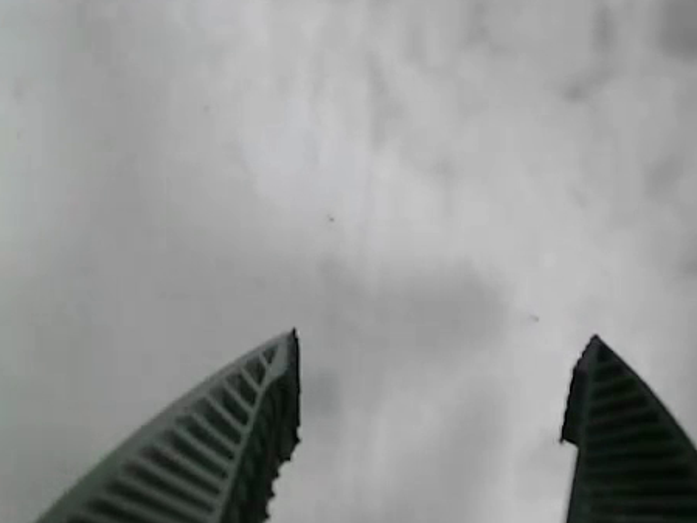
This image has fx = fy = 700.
**Can you measure the spot at pixel [393, 188] to the spot at pixel [8, 183]?
(A) 21.5 cm
(B) 10.5 cm
(C) 5.1 cm**
B

**Can you measure the spot at pixel [117, 359] to the spot at pixel [544, 126]?
(A) 11.6 cm
(B) 3.3 cm
(C) 5.1 cm
(D) 7.7 cm**
A

**Can you measure the spot at pixel [126, 10] to the spot at pixel [39, 86]?
(A) 5.1 cm
(B) 3.2 cm**
B

**Guess how far the spot at pixel [8, 183] is from the lens.
(A) 58.6 cm
(B) 18.6 cm
(C) 10.5 cm
(D) 33.0 cm**
B

